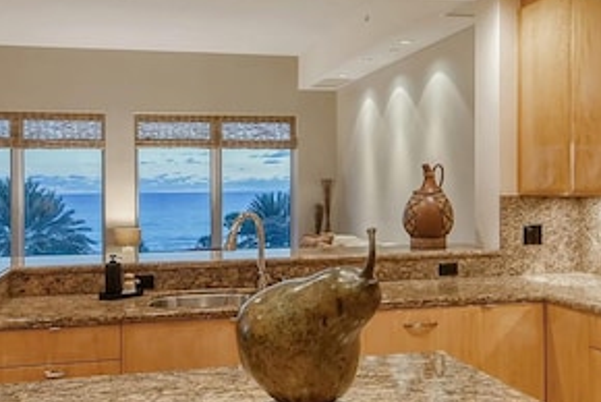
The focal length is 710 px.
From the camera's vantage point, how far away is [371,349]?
121 inches

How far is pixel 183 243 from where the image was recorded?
8.36 metres

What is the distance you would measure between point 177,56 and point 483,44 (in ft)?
15.7

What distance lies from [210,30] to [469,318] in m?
4.69

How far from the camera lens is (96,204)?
26.2 feet

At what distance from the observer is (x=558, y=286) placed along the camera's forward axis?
11.3ft

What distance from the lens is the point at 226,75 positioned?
8214 mm

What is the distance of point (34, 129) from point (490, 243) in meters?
5.66

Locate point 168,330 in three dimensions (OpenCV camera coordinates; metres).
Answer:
(-0.53, 0.52, 2.86)

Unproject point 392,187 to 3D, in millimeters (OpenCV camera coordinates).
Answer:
(884, -130, 6861)

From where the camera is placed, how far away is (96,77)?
7842 mm

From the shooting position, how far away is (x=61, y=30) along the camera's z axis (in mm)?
6964

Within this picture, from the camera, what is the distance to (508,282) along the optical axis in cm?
359

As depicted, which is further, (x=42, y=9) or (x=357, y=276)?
(x=42, y=9)

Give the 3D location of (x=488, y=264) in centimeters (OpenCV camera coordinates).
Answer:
(99, 34, 380)

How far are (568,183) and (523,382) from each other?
98cm

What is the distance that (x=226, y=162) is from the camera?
27.4ft

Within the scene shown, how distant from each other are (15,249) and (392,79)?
14.9ft

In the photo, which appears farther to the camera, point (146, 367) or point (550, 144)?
point (550, 144)

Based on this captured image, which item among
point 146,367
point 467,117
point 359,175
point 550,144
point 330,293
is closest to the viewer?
point 330,293

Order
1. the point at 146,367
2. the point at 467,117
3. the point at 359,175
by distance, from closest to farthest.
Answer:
the point at 146,367 < the point at 467,117 < the point at 359,175

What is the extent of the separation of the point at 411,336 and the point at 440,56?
3.23m

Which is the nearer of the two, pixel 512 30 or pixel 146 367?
pixel 146 367
